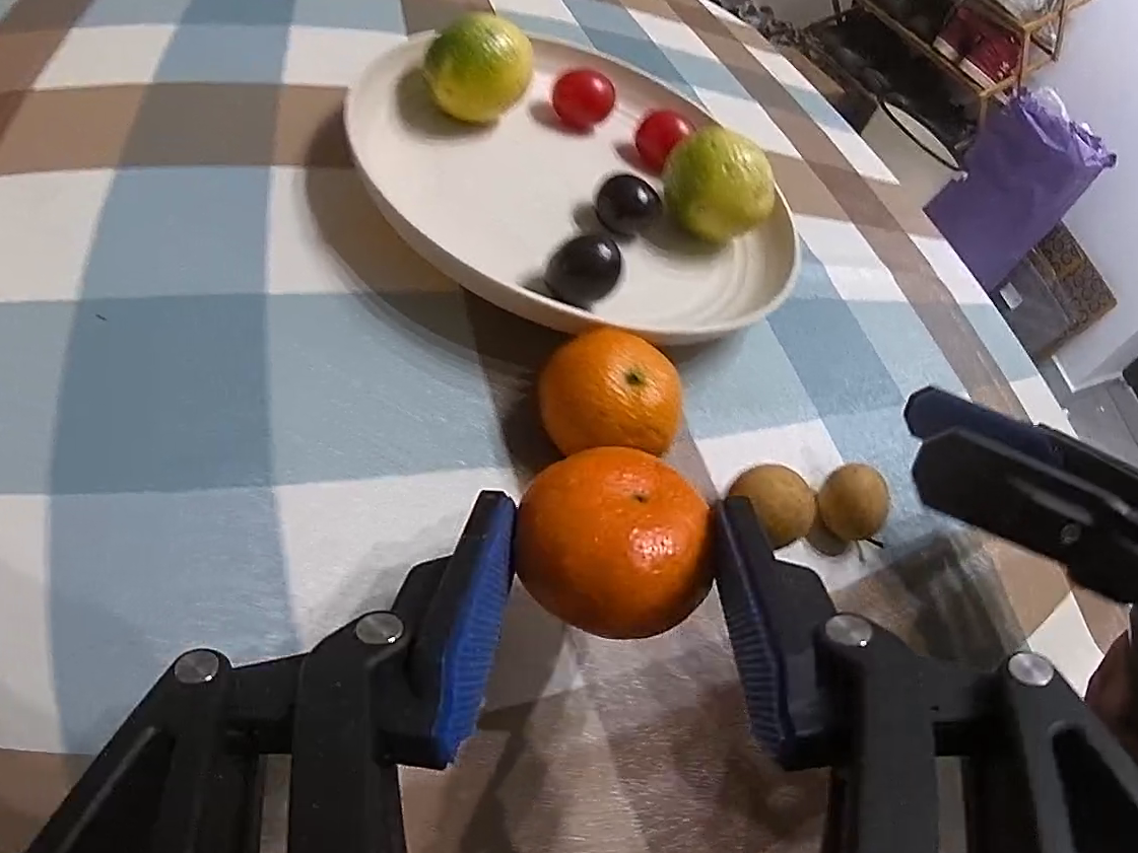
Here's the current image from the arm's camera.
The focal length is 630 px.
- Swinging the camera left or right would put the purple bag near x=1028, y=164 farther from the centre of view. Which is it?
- Left
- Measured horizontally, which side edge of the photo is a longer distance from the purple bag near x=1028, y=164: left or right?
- Left
